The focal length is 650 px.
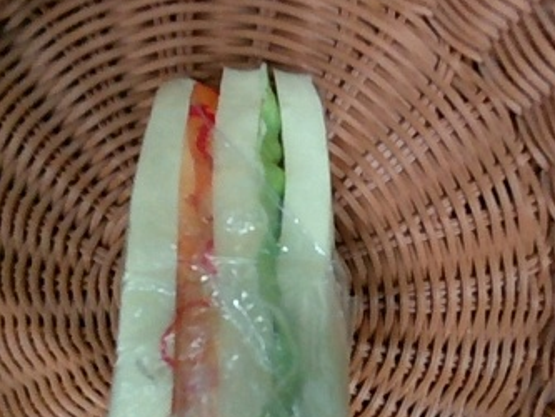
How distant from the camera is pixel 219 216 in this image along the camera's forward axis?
0.165 m

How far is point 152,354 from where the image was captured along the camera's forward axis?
0.157m

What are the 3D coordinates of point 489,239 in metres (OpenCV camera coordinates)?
(0.069, 0.010, 0.206)

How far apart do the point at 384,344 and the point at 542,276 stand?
2.25 inches

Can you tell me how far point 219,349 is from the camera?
156 millimetres

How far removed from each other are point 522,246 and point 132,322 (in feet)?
0.404

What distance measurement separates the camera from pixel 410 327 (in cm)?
21.5

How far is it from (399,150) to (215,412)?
0.097 meters

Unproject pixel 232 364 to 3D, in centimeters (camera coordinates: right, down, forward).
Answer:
(-1.0, 3.7, 15.5)

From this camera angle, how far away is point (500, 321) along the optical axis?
21.2 centimetres

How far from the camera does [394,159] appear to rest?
0.665 feet

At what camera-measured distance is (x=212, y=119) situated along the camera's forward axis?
0.177 meters

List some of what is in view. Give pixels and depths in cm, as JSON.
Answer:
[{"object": "sandwich", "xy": [227, 341], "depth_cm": 15.6}, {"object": "basket weave", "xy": [519, 159], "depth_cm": 19.7}]

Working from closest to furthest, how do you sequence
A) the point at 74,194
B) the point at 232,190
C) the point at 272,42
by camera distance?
the point at 232,190, the point at 272,42, the point at 74,194

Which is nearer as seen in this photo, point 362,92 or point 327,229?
point 327,229

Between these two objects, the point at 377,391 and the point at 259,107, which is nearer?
the point at 259,107

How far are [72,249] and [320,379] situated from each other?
0.106m

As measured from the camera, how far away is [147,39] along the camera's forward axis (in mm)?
203
